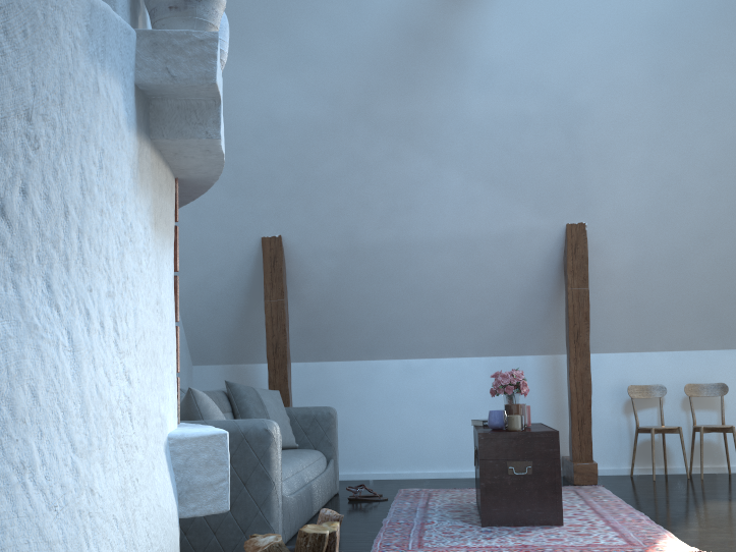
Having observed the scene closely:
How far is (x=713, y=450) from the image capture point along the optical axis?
275 inches

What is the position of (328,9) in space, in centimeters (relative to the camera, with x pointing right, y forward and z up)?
(-25, 572, 167)

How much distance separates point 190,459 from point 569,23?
14.3 feet

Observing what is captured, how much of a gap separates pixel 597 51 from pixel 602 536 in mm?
3072

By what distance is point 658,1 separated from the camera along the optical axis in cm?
559

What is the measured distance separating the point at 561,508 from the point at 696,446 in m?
2.79

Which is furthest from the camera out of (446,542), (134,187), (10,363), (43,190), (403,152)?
(403,152)

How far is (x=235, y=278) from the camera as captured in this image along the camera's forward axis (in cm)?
691

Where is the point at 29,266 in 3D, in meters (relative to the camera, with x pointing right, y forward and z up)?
(-0.61, 1.62, 0.02)

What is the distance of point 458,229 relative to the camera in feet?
21.5

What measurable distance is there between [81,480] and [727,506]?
455 cm

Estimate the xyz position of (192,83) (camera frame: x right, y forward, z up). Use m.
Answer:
(-0.41, 2.10, 0.45)

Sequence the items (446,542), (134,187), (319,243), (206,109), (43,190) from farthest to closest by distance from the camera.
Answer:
(319,243) > (446,542) > (206,109) > (134,187) > (43,190)

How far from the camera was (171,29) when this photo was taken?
2.17 meters

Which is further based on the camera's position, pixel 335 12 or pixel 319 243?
pixel 319 243

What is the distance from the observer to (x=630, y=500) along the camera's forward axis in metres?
5.55

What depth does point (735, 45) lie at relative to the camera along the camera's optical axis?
5.71m

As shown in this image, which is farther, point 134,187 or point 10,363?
point 134,187

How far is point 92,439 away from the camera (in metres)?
1.64

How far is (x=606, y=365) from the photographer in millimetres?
7120

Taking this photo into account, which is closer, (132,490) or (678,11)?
(132,490)

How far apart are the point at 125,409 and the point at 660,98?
16.3ft

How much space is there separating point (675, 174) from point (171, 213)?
4.62 metres
